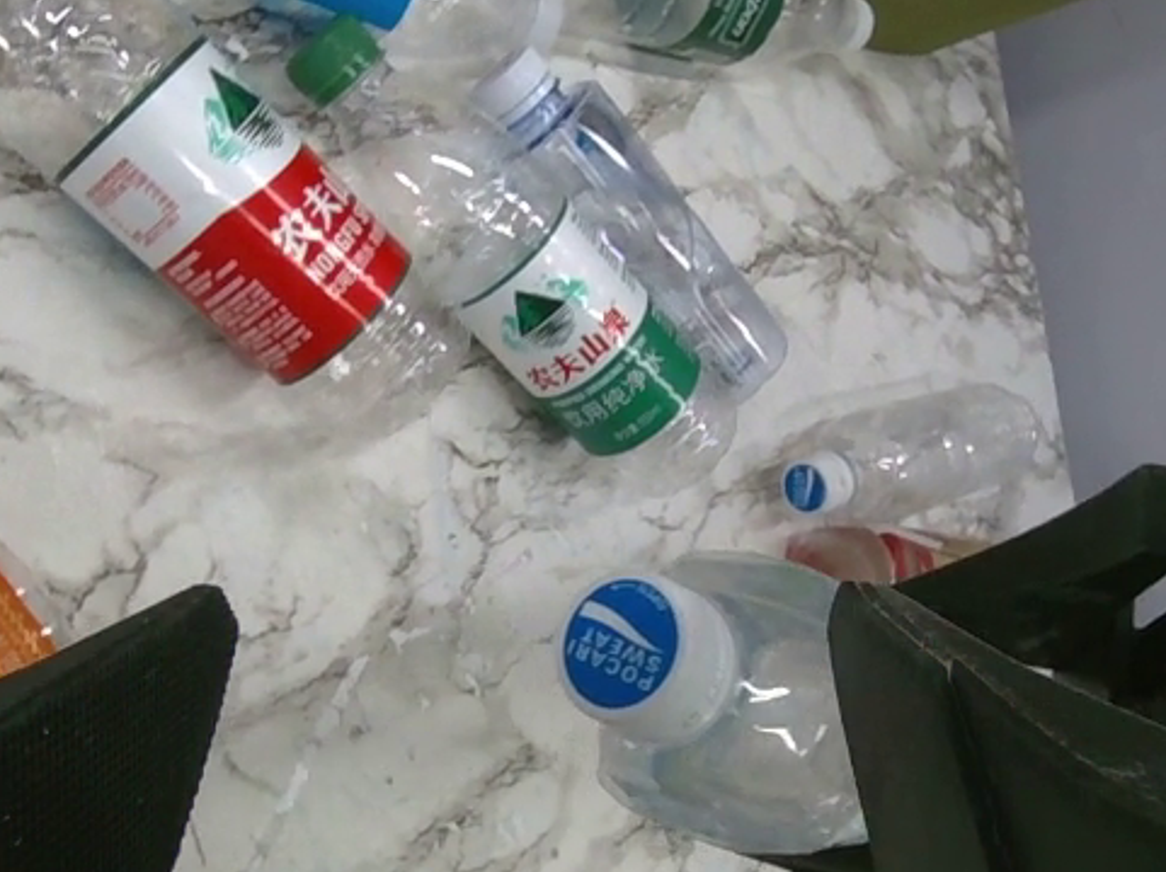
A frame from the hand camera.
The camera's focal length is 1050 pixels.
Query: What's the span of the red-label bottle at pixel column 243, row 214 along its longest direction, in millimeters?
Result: 89
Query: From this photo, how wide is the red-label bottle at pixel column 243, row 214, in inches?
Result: 2.3
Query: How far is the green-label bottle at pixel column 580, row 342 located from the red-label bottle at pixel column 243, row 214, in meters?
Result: 0.139
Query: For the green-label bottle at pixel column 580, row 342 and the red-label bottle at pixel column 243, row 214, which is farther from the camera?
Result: green-label bottle
